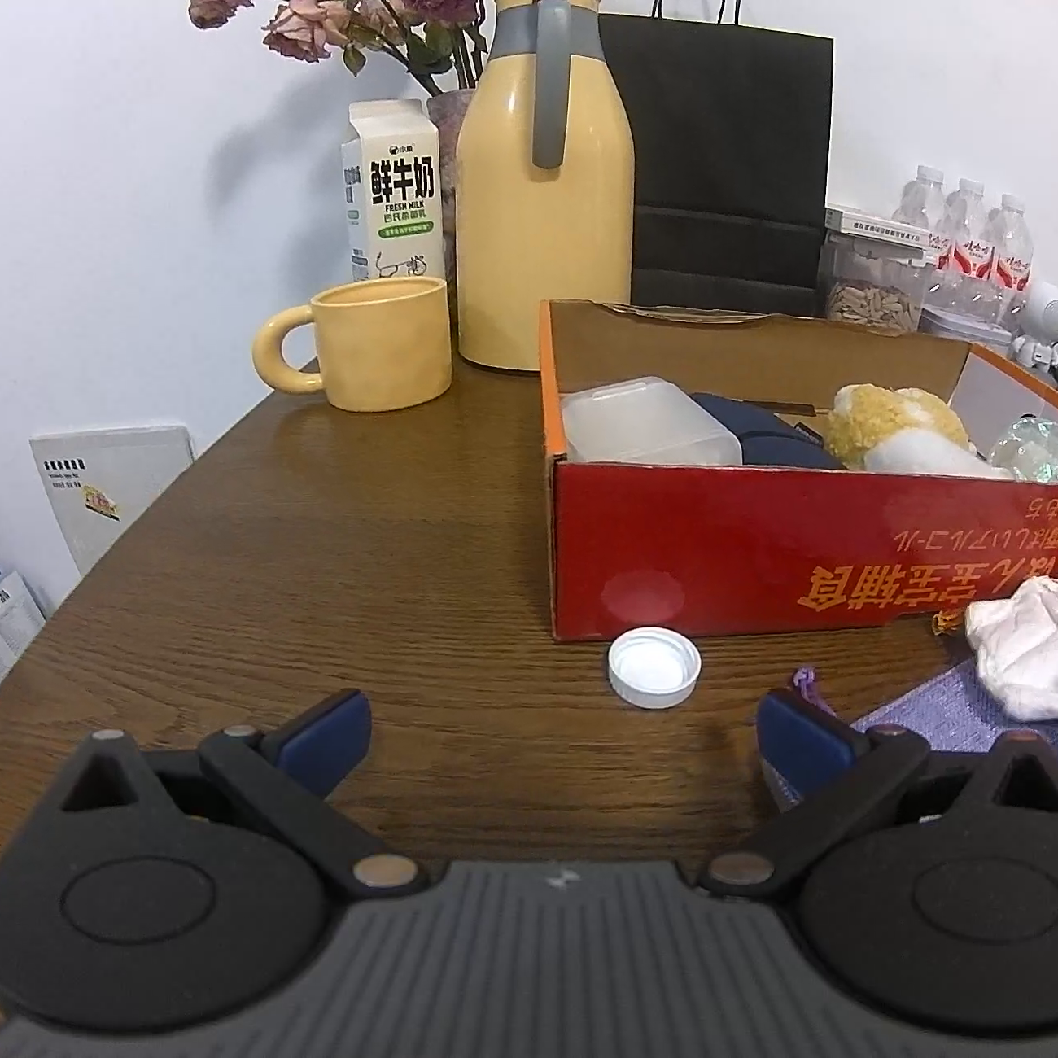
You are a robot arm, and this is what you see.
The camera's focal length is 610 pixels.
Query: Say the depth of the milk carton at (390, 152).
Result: 42.3 centimeters
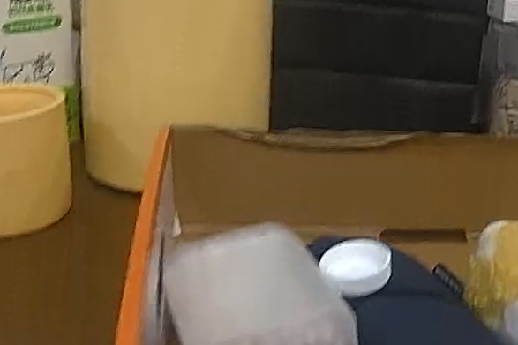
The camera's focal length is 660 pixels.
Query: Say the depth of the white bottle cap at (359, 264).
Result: 27.3 centimeters
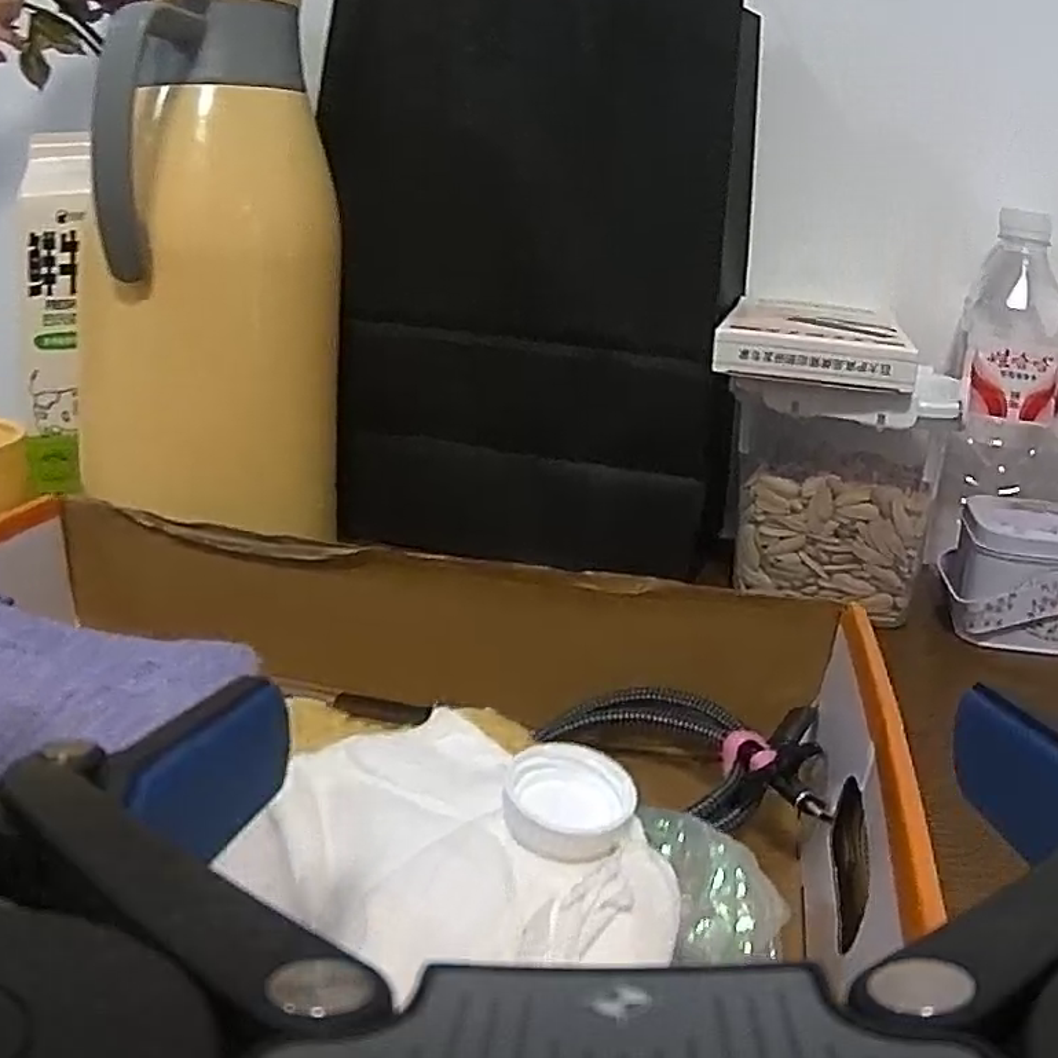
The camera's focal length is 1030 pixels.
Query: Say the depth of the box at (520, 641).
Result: 37.1 centimeters
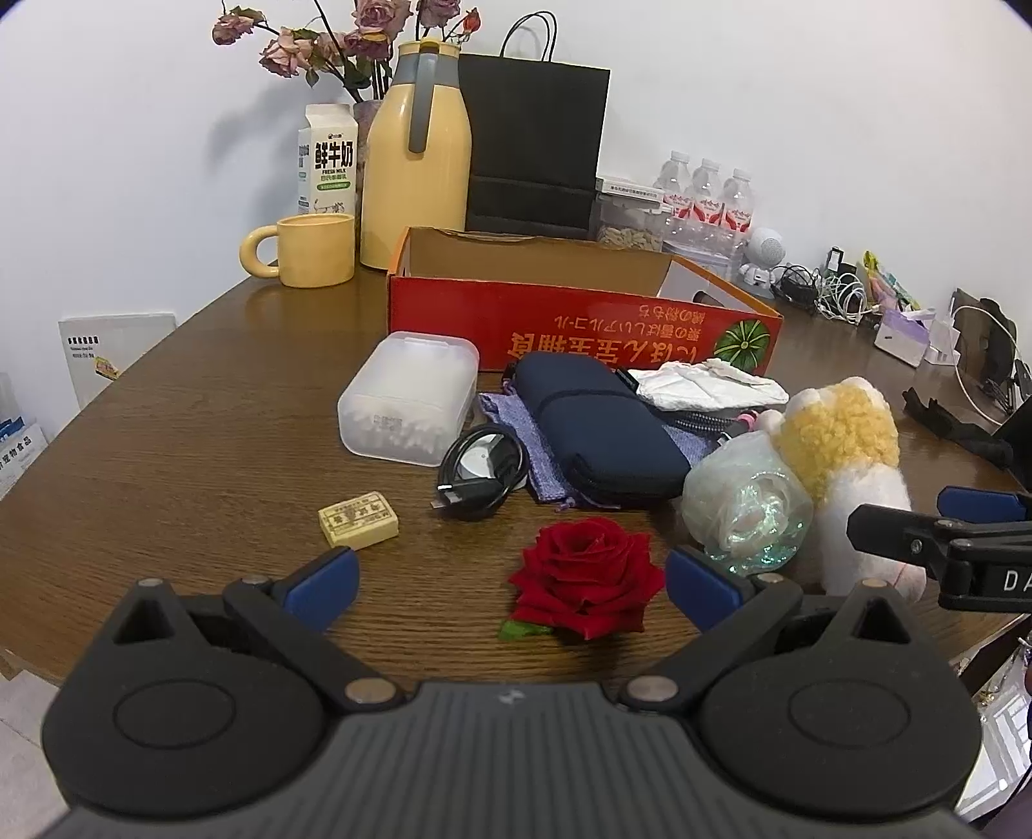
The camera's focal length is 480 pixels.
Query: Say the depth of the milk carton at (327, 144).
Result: 54.9 centimeters
